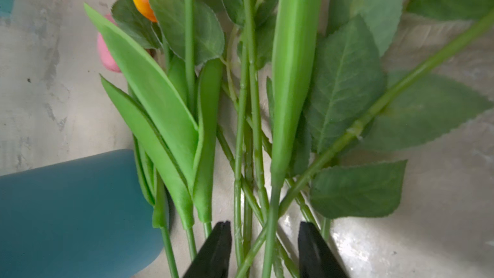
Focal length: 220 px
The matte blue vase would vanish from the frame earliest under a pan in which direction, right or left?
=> right
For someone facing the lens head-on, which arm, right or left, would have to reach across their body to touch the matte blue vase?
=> left
